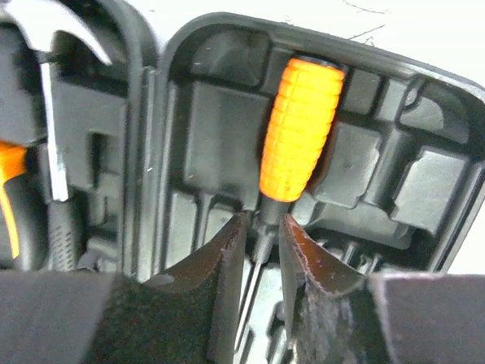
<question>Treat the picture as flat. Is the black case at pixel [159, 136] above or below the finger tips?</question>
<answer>In the picture, the black case at pixel [159, 136] is above the finger tips.</answer>
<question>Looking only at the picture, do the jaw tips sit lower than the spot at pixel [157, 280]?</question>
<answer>No.</answer>
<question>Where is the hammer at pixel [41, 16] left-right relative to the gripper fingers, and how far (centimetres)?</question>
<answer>9.8 cm to the left to line up with the hammer at pixel [41, 16].</answer>
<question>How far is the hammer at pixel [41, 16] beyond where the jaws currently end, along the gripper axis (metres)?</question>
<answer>0.063 m.</answer>
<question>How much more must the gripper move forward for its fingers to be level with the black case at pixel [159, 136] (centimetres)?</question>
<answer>2.7 cm from the fingertips.</answer>
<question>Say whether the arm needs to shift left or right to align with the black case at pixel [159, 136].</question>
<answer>Should be left.</answer>
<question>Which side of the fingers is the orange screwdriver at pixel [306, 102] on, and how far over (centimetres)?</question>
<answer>That's 1.8 cm to the right.</answer>
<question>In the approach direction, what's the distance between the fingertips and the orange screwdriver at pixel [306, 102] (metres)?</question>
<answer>Approximately 0.027 m.</answer>
